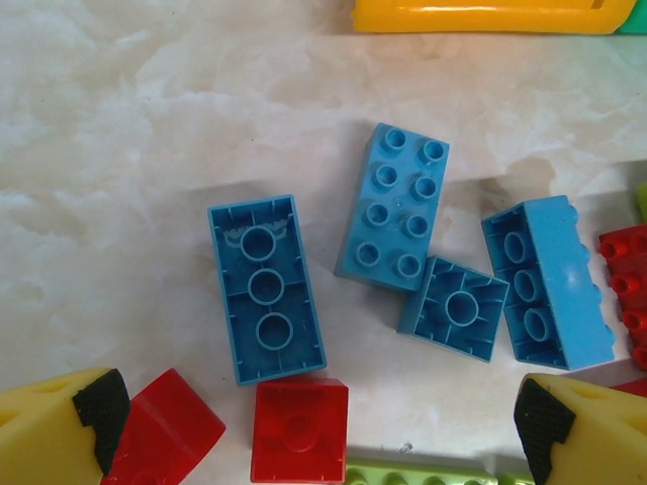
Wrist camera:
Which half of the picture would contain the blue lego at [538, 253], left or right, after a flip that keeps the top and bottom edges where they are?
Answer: left
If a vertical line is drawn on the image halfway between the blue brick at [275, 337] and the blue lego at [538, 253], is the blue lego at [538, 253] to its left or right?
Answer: right
